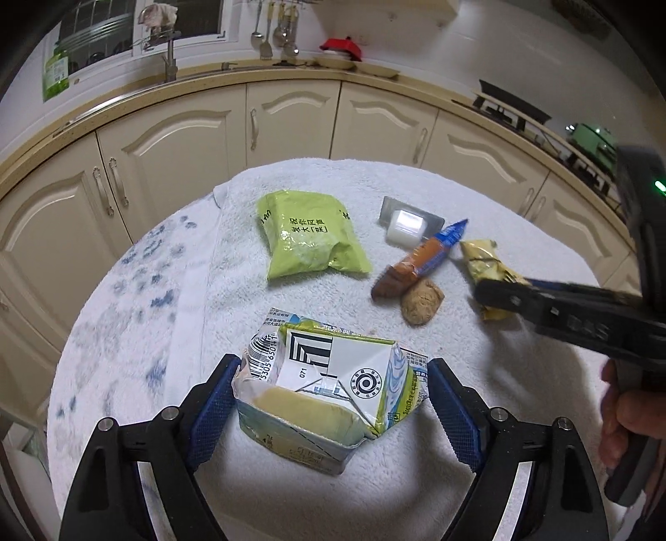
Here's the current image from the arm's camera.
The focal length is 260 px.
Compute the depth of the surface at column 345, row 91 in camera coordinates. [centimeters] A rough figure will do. 81
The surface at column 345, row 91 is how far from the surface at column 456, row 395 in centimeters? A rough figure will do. 108
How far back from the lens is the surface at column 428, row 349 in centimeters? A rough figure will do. 15
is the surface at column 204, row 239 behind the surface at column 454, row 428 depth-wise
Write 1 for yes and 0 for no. 1
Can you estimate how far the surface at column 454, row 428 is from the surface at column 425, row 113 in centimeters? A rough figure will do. 93
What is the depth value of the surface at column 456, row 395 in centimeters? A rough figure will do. 9
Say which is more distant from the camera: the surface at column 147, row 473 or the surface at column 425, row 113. surface at column 425, row 113
